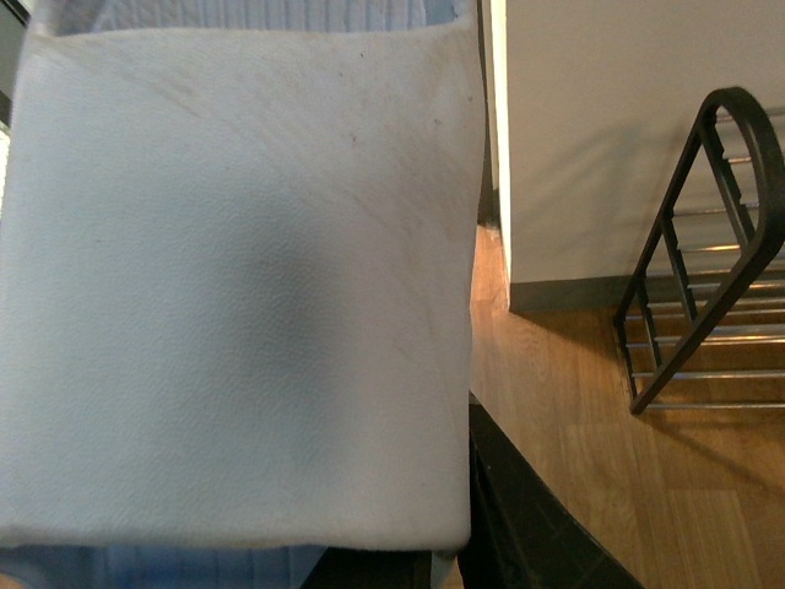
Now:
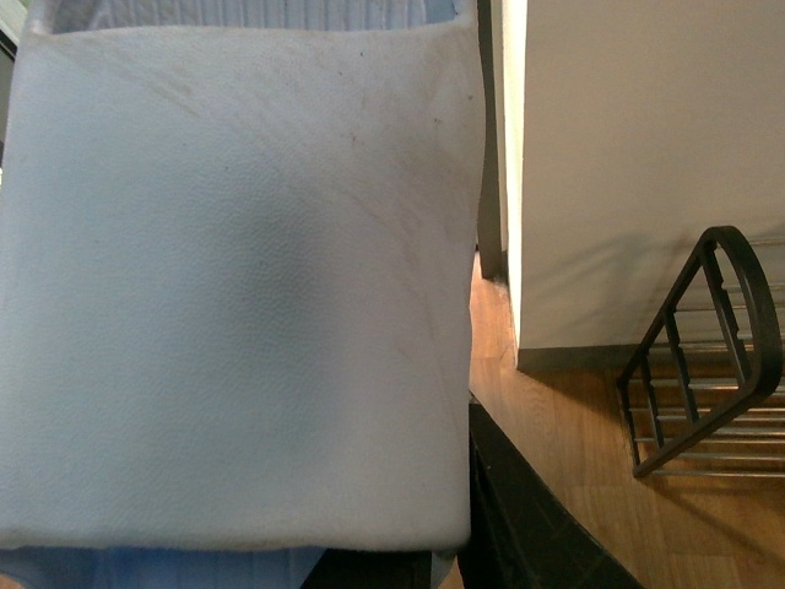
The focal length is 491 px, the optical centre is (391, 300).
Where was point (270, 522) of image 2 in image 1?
moved
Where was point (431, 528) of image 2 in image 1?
on the gripper
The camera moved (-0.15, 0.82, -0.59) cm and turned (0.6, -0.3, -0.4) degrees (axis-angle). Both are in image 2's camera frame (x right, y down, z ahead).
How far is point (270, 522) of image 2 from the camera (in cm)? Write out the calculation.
Same point in image 1: it moved, so can't triangulate
Estimated depth ≈ 6.1 cm
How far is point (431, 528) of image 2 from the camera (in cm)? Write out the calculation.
Same point in image 1: it moves with the camera, so can't triangulate
Estimated depth ≈ 6.2 cm
